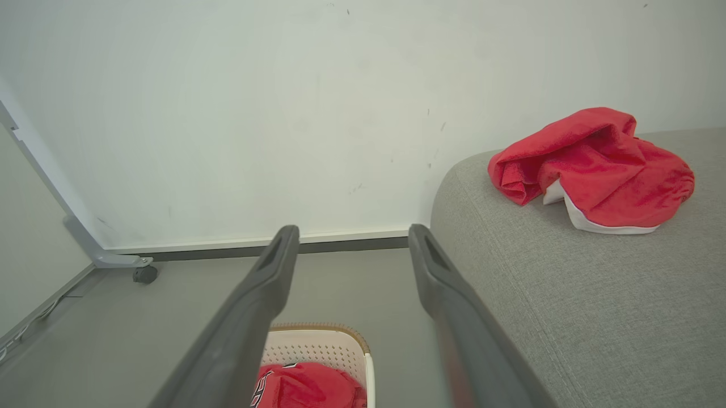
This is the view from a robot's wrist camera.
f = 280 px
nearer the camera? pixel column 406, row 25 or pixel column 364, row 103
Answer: pixel column 406, row 25
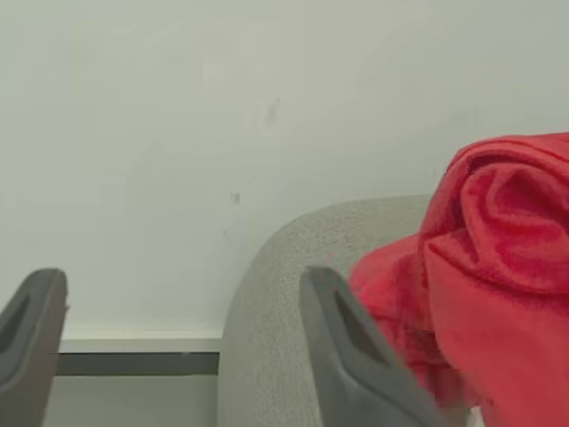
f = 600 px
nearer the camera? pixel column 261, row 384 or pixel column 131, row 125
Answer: pixel column 261, row 384
